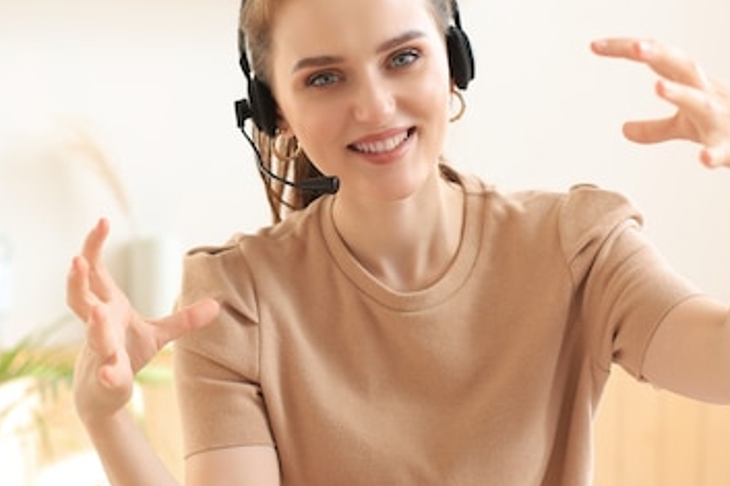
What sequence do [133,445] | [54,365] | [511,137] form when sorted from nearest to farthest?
1. [133,445]
2. [54,365]
3. [511,137]

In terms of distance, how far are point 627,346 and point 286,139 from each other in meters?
0.49

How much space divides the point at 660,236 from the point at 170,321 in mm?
2755

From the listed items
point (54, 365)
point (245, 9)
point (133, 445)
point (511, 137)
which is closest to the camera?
point (133, 445)

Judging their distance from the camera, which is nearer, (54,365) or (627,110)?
(54,365)

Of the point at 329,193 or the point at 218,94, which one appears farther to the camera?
the point at 218,94

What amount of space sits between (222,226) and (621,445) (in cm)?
104

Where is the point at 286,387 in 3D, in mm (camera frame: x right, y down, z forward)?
(-83, 152, 1876)

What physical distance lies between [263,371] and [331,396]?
0.25 ft

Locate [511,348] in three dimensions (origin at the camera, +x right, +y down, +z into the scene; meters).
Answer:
(0.16, 0.11, 1.91)

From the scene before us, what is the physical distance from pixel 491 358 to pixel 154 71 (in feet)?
6.38

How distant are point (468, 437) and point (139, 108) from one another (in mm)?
1967

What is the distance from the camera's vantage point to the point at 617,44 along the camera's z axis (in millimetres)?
1479

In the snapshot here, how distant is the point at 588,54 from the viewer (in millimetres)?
4134

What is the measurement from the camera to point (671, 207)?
421cm

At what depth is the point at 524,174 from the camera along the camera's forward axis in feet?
13.3

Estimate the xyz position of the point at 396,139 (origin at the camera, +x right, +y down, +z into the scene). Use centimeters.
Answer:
(3, -11, 183)

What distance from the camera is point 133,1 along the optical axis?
369 centimetres

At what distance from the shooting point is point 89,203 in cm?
365

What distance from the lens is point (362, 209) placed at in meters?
1.95

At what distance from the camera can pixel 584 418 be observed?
6.34ft

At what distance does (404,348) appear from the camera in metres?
1.90
